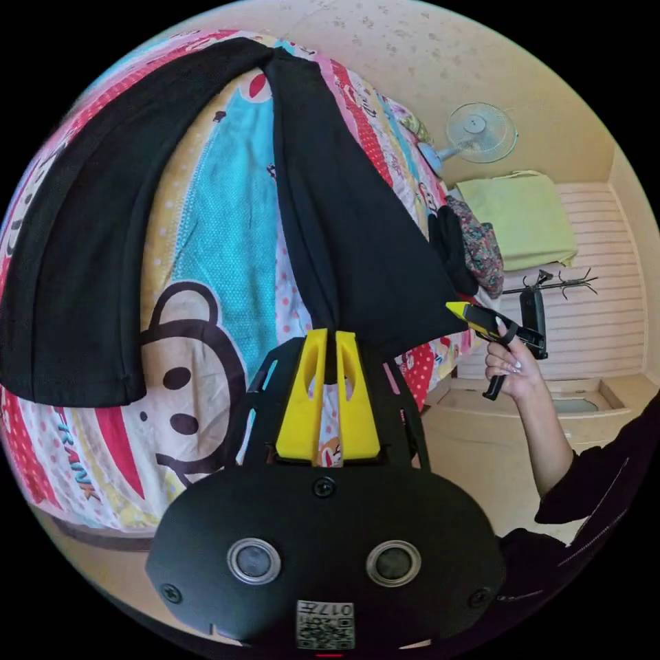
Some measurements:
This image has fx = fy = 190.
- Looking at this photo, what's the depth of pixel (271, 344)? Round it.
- 29 cm.
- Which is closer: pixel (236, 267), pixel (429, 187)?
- Pixel (236, 267).
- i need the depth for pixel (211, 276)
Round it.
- 23 cm.
